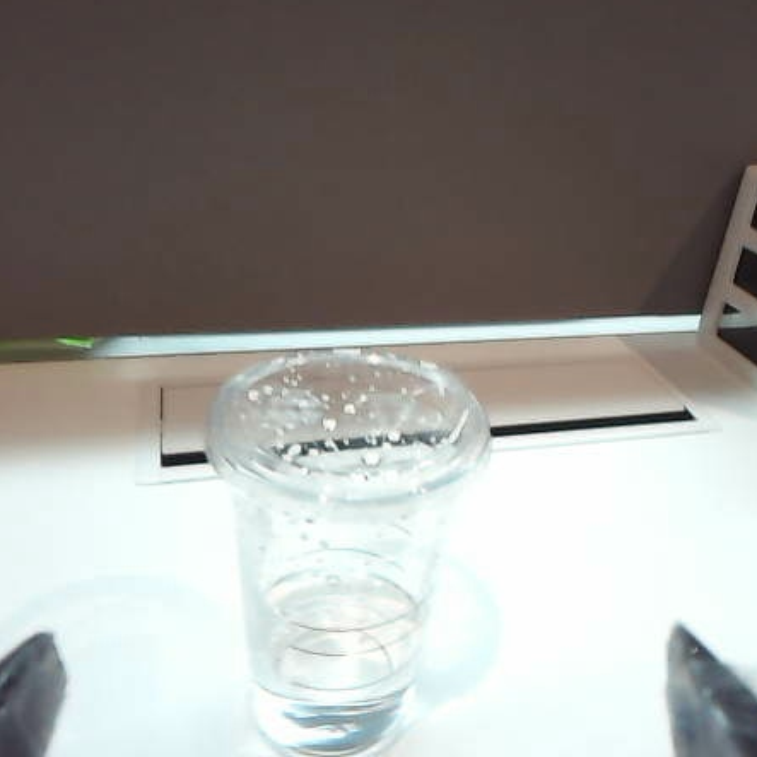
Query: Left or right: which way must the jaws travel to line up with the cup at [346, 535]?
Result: Left
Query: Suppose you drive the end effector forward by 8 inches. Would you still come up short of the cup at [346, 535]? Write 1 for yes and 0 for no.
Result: 0
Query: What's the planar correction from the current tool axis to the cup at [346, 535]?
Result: Left by 0.8 inches and down by 3.5 inches
